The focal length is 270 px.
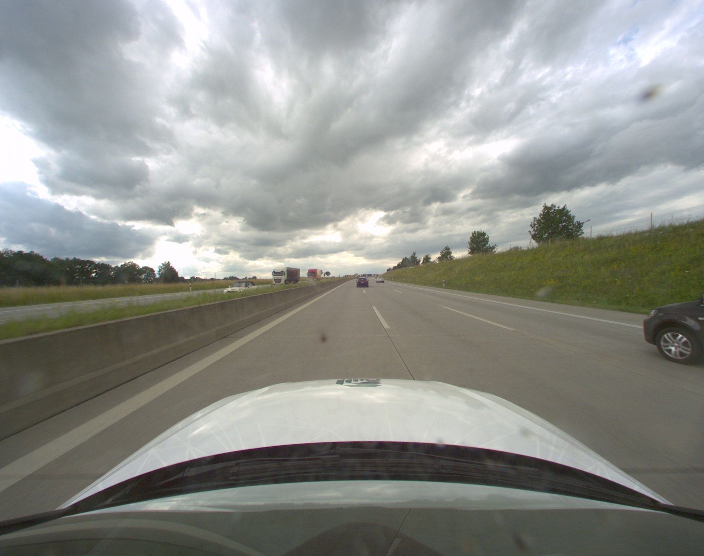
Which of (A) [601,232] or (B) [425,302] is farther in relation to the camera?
(A) [601,232]

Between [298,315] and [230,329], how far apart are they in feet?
11.8

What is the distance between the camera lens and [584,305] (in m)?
13.1

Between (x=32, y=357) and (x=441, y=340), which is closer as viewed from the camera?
(x=32, y=357)

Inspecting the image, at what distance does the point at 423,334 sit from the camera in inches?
278

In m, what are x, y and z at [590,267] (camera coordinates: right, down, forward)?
(18.44, -0.80, 20.97)

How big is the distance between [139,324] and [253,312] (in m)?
4.96

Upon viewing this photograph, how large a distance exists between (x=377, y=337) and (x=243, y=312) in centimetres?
448

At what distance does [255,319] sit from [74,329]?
6.00 metres

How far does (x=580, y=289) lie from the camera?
61.2ft

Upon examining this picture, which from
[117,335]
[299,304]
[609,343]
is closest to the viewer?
[117,335]

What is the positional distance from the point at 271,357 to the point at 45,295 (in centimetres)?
3098

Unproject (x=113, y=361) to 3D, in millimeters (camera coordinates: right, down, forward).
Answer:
(-3474, 1204, 4037)

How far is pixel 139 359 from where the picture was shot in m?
4.45

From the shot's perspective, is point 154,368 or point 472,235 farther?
point 472,235

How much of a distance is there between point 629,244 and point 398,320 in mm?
24112

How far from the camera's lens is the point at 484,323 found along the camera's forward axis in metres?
8.73

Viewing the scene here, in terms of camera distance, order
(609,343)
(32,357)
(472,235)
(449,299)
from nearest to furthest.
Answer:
(32,357) → (609,343) → (449,299) → (472,235)

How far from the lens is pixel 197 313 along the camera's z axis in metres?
6.25

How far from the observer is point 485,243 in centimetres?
6294

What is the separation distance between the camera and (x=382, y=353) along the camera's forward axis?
5.44 metres

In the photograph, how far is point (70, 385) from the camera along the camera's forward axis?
336 cm

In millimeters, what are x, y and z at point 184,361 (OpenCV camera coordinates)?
(-3123, 1537, 5169)
